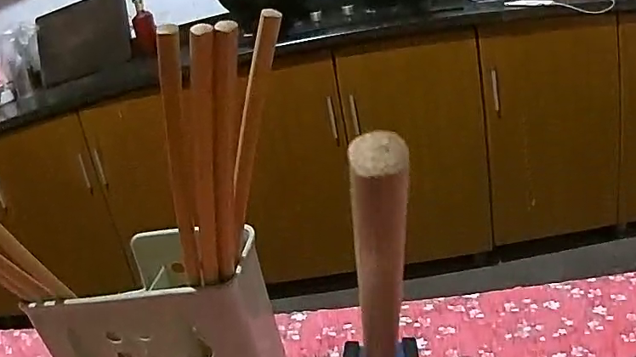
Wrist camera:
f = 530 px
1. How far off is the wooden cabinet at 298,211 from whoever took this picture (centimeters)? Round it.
It's roughly 146 centimetres from the lens.
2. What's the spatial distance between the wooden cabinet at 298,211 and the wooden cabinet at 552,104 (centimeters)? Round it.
That's roughly 76 centimetres.
